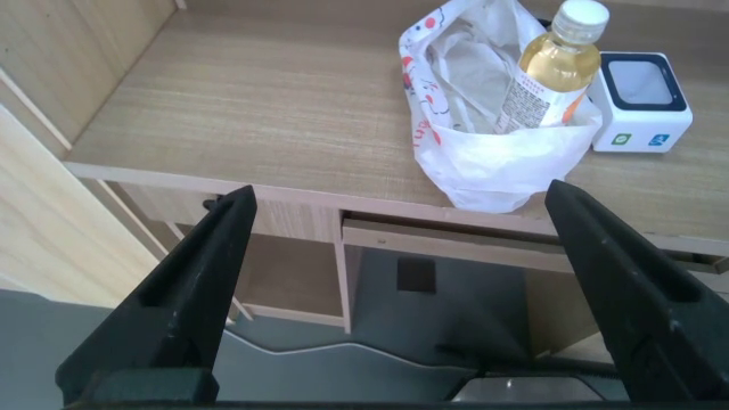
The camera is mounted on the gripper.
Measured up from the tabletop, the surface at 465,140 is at 8.9 centimetres.
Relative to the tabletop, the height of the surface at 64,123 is 2.0 centimetres.
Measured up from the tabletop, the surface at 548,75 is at 13.2 centimetres.
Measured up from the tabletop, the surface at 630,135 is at 3.3 centimetres.
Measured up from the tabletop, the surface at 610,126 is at 4.2 centimetres.
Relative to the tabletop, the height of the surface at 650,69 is 6.7 centimetres.
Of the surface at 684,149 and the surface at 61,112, the surface at 684,149 is lower.
